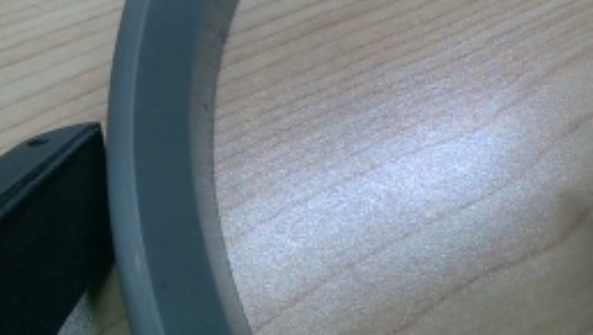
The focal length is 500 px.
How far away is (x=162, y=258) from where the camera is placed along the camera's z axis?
0.075 metres

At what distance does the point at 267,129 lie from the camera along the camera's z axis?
10.5cm

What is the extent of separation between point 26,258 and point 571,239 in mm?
92

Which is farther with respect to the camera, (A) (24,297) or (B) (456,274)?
(B) (456,274)

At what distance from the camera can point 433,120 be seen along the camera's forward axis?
0.104 metres

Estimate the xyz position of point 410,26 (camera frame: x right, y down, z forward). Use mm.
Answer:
(26, -33, 113)

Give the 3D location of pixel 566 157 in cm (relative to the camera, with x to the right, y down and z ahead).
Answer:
(5.6, -0.2, 10.0)

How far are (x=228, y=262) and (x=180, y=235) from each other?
0.061 feet

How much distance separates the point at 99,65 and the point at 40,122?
0.017 metres

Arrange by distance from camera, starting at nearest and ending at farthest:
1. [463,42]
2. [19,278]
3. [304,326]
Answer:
[19,278] → [304,326] → [463,42]

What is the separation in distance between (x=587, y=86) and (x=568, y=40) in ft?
0.041

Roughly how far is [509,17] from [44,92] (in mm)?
106

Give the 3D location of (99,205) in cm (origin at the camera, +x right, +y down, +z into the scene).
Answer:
(-3.1, 0.6, 8.2)

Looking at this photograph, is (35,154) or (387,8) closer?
(35,154)

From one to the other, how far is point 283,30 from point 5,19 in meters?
0.064

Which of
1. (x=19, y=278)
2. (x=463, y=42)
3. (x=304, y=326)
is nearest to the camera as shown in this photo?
(x=19, y=278)

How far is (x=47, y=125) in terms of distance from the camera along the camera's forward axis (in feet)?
0.352

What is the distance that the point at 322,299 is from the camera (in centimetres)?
9.1

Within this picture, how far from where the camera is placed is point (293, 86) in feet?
0.355

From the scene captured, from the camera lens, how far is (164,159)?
0.268 feet

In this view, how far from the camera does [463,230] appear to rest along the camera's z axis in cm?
9.5

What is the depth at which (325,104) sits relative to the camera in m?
0.106
